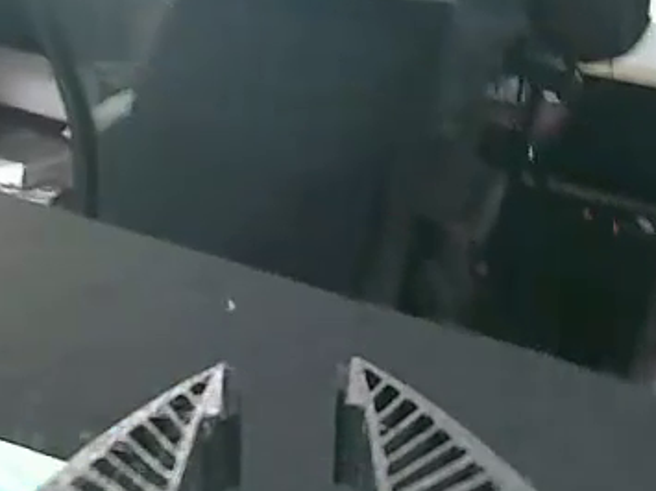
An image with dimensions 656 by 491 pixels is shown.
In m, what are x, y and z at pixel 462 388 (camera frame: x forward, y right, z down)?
(0.438, 0.070, 0.074)

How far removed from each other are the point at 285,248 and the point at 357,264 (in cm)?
7.3

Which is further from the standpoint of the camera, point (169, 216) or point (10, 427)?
point (169, 216)

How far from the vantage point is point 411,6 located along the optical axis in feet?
2.300

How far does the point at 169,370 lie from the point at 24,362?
0.241ft

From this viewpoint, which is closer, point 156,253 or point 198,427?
point 198,427

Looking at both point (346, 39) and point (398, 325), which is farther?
point (346, 39)

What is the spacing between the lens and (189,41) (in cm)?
75.6

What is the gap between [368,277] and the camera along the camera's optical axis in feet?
2.743

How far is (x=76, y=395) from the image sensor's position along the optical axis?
410 mm

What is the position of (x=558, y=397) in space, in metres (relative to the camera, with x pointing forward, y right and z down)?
(0.438, 0.119, 0.079)

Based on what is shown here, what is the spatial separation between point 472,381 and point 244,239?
0.441 metres

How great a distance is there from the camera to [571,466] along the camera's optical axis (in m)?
0.394

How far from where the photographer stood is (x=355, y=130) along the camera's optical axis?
29.73 inches

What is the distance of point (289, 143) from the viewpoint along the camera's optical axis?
78.0cm

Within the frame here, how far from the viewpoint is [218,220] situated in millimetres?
849

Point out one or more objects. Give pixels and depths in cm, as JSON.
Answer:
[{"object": "black office chair", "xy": [265, 120], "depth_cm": 77.7}]

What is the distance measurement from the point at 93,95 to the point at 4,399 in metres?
0.484
